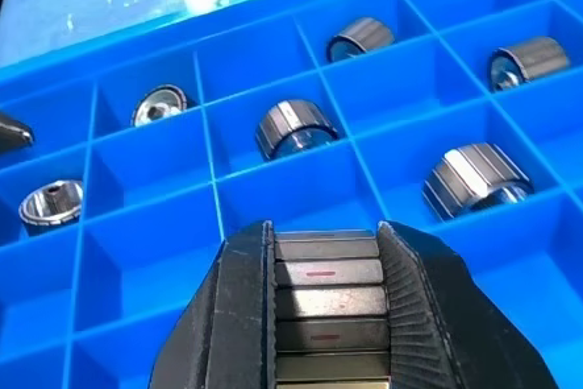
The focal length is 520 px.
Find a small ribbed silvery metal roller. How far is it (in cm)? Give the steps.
Position in the image: (474, 177)
Endpoints: (423, 190), (518, 167)
Size in the image = √((518 − 423)² + (190 − 167)²) = 98 px
True size ≈ 3.3 cm
Depth = focal length × true size ÷ size in the image = 520 × 3.3 ÷ 98 = 17.5 cm
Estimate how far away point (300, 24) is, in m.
0.257
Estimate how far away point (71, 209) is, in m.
0.225
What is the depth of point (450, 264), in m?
0.078
